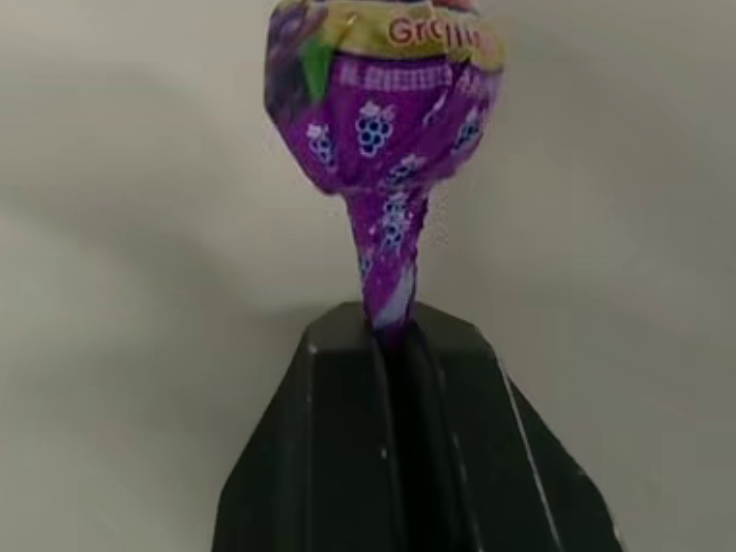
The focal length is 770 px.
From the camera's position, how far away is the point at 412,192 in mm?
87

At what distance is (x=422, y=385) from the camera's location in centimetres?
7.5

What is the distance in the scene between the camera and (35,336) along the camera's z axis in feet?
0.325

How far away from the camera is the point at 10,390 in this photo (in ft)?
0.317

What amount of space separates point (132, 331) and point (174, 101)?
0.112ft

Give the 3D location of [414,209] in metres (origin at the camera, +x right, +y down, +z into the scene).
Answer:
(0.005, -0.008, 0.087)

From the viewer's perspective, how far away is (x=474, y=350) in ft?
0.262

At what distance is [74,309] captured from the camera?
3.98 inches

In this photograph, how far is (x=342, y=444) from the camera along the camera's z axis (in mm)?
66

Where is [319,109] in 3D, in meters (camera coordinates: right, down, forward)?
(-0.005, -0.018, 0.082)

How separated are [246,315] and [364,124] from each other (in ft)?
0.119

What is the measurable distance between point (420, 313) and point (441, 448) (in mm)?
24

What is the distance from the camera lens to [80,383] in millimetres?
99

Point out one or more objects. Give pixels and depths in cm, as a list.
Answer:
- purple lollipop (383,87): 8.0 cm
